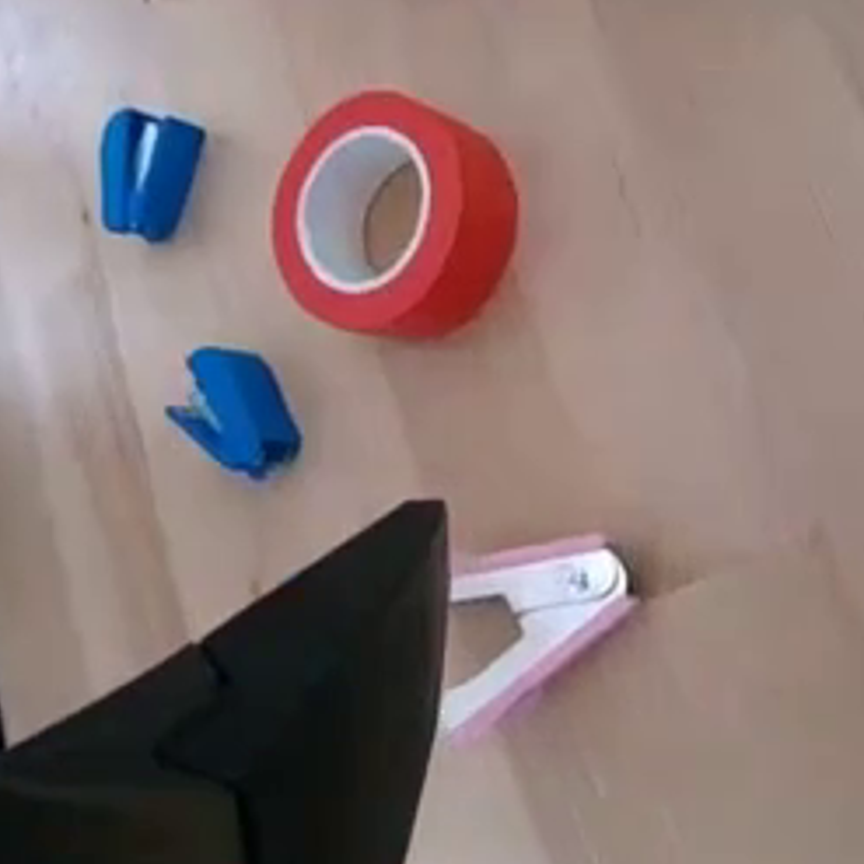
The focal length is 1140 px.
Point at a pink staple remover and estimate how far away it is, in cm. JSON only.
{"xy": [533, 624], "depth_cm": 26.4}
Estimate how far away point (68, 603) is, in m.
0.364
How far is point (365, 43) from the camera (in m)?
0.328
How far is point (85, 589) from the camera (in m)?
0.361
